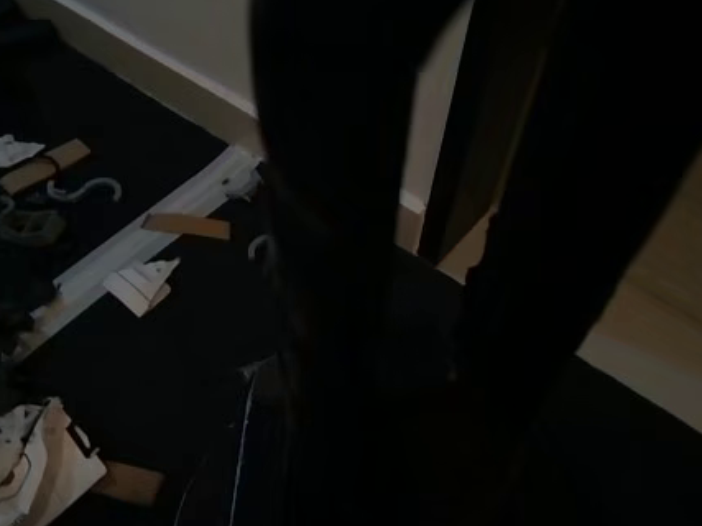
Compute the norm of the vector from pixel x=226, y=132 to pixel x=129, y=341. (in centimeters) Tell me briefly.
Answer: Straight-line distance, pixel x=226, y=132 to pixel x=129, y=341: 35.4 cm.
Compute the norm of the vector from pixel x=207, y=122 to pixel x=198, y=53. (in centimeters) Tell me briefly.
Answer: Straight-line distance, pixel x=207, y=122 to pixel x=198, y=53: 10.9 cm.
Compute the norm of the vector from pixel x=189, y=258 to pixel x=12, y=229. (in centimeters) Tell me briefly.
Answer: Straight-line distance, pixel x=189, y=258 to pixel x=12, y=229: 23.8 cm.
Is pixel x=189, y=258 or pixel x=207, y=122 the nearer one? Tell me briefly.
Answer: Between pixel x=189, y=258 and pixel x=207, y=122, the lens is nearest to pixel x=189, y=258.
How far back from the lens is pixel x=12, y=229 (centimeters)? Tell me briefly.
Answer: From where the picture was taken, pixel x=12, y=229 is about 84.4 cm away.
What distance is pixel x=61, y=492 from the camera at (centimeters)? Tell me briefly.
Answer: Measured from the camera, pixel x=61, y=492 is 65.9 cm away.
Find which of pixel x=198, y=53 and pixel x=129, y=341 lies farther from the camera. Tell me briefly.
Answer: Checking pixel x=198, y=53 against pixel x=129, y=341, the farther from the camera turns out to be pixel x=198, y=53.
